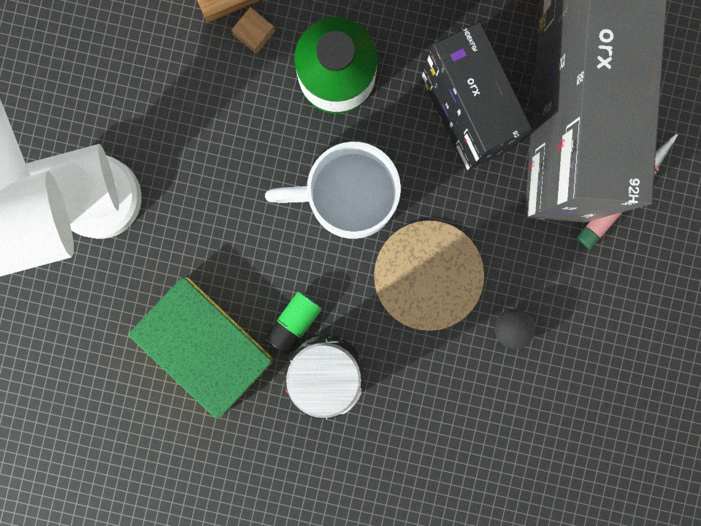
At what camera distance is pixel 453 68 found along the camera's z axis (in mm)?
1123

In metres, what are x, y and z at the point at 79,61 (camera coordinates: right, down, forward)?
(-0.238, -0.178, 1.310)

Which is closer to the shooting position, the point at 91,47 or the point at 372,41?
the point at 372,41

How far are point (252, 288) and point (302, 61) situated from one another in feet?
0.71

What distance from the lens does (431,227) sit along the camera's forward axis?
1.30 meters

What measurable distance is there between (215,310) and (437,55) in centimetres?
30.6

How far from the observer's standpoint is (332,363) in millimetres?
1171

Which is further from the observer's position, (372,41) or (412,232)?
(412,232)

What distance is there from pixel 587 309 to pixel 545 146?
0.597 feet

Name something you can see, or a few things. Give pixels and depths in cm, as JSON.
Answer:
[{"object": "jar", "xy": [324, 377], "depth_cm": 117.0}, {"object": "bottle", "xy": [336, 64], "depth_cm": 116.9}]

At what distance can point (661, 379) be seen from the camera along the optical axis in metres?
1.30

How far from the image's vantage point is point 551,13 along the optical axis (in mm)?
1223

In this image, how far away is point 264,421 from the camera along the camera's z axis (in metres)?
1.30

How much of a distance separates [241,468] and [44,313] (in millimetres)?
219

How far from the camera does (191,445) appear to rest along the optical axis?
1304 millimetres

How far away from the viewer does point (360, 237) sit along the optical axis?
4.272 ft

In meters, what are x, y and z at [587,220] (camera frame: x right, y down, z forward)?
(0.202, -0.036, 1.269)
